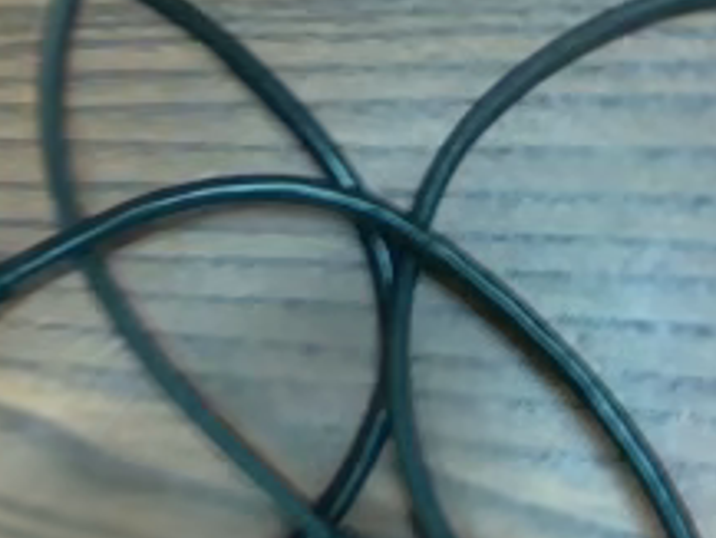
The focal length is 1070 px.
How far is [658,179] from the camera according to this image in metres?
0.191

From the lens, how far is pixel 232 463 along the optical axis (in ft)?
0.609

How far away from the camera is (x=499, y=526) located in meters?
0.184

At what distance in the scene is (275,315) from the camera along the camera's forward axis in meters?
0.189

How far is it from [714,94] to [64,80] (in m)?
0.116

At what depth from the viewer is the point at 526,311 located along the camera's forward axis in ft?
0.605

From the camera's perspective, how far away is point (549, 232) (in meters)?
0.190

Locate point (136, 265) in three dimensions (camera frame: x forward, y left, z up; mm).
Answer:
(191, 40, 1)

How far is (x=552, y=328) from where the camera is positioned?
0.188 m

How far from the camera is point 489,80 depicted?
19.4 cm

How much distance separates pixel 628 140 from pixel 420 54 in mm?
39

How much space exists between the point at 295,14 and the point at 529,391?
79 mm

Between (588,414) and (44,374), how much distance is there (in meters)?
0.094

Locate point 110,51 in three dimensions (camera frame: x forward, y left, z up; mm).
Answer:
(197, 47, 41)

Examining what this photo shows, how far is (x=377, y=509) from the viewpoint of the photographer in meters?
0.184

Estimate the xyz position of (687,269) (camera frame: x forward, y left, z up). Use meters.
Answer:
(0.189, -0.054, 0.000)

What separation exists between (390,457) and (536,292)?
0.037 m

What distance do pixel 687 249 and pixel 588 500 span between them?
45 millimetres
